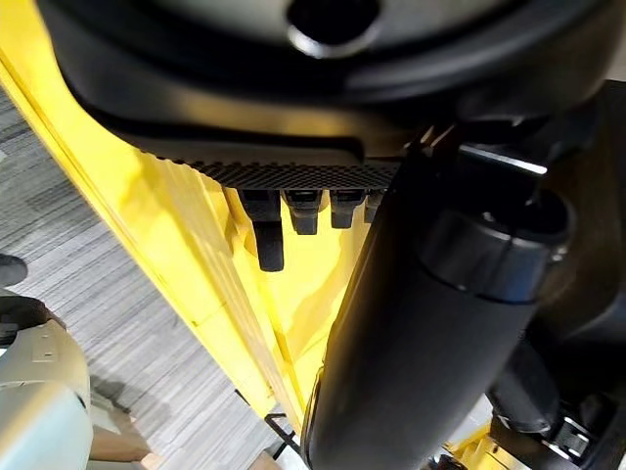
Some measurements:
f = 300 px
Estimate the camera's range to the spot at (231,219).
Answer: 169 mm.
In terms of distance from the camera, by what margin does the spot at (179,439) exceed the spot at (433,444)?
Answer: 1110 mm.
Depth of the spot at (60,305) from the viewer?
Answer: 658 mm.
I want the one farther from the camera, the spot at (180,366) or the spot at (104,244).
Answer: The spot at (180,366).
